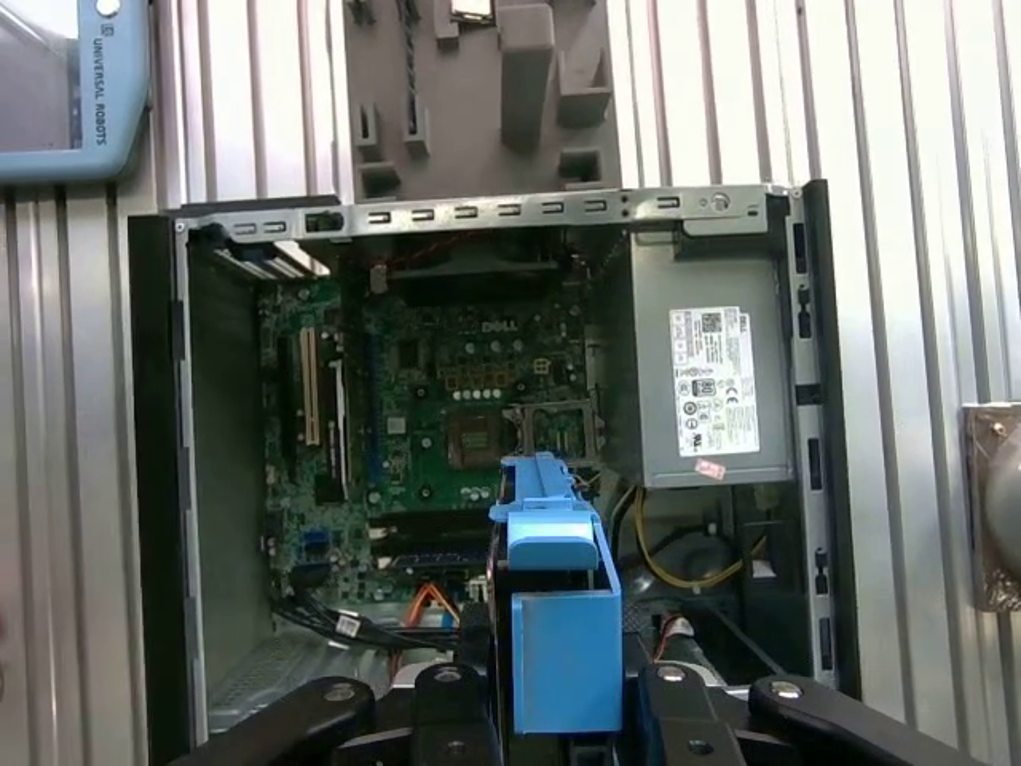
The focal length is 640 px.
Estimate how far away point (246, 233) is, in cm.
31.8
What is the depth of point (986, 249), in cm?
49.9
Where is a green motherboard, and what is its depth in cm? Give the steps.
Pixel: (399, 402)
Edges: (266, 443), (597, 433)
Apparent span = sqrt((597 - 266)^2 + (443 - 433)^2) = 331 px
Real span ≈ 24.5 cm
Depth = focal length * real span / apparent span = 640 * 24.5 / 331 = 47.4 cm
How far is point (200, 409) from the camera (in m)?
0.35
